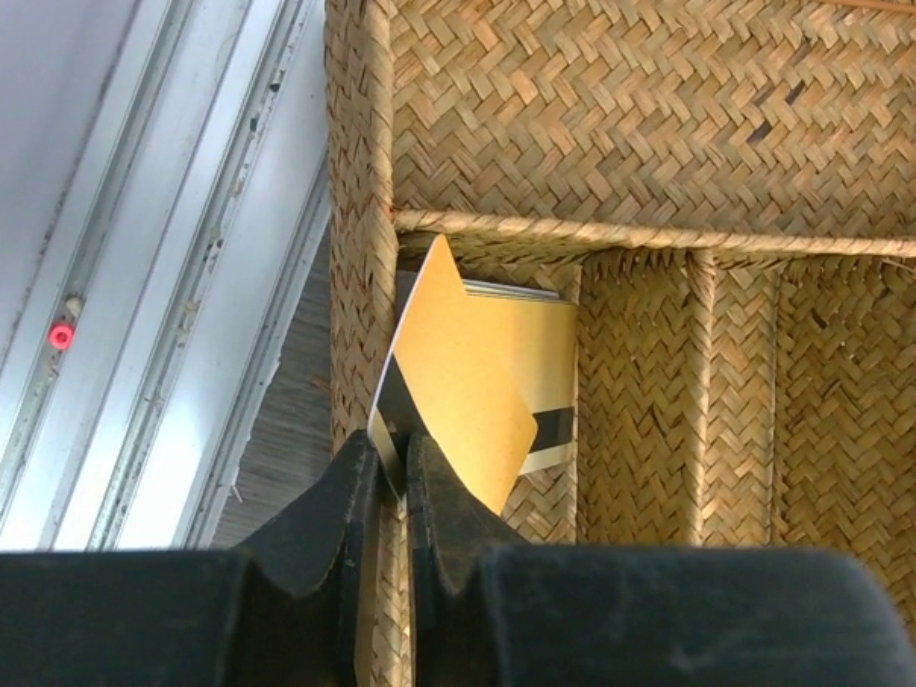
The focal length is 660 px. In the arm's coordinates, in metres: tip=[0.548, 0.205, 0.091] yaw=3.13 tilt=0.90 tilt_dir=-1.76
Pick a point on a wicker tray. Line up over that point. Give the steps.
Wicker tray: at (724, 166)
Spot straight below the gripper: (329, 416)
Offset right in the picture ≈ 0.125 m
Offset up in the picture ≈ 0.087 m
Picture right, in the arm's axes = (cos(yaw), sin(yaw)) = (cos(3.13), sin(3.13)) = (-1.000, 0.012)
Picture up, in the arm's axes = (-sin(yaw), cos(yaw)) = (-0.012, -1.000)
Move = offset right · picture right + offset up · picture up = 0.125 · (-1.000, 0.012) + 0.087 · (-0.012, -1.000) = (-0.126, -0.085) m
Goal = tip + move = (0.548, 0.205) + (-0.126, -0.085) = (0.422, 0.120) m
Distance to move = √((-0.126)² + (-0.085)²) = 0.152 m
Lined up before the move (within 0.02 m)? 0.152 ≥ 0.02, so no
